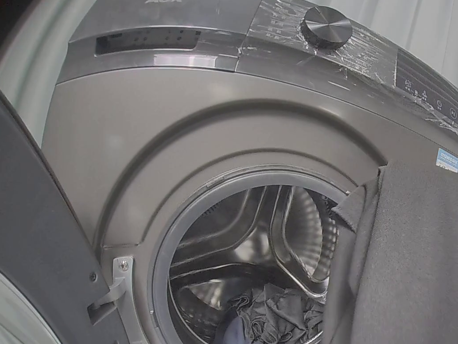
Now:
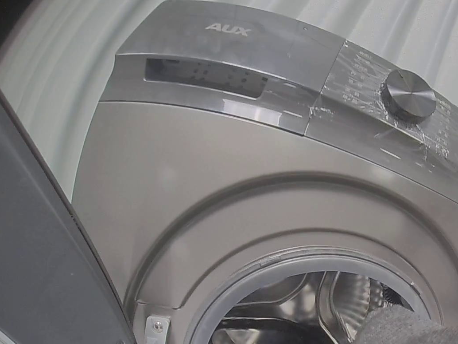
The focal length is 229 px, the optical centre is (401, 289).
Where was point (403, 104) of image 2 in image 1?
[322, 34]
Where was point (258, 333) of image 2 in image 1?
[220, 284]
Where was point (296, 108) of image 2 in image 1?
[228, 51]
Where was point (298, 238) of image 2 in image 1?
[238, 160]
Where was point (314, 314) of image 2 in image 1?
[270, 256]
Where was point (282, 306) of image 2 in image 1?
[238, 252]
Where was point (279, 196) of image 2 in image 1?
[217, 126]
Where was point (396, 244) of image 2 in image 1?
[328, 157]
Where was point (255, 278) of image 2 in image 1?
[204, 200]
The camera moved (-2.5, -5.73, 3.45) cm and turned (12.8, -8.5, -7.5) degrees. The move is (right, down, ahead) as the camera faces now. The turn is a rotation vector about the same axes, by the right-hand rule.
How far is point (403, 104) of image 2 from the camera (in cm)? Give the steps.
In image 1: (322, 34)
Lens distortion: too large to triangulate
Depth by eye ≈ 18.0 cm
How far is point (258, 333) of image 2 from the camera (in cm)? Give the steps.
In image 1: (220, 284)
Lens distortion: too large to triangulate
Depth by eye ≈ 46.3 cm
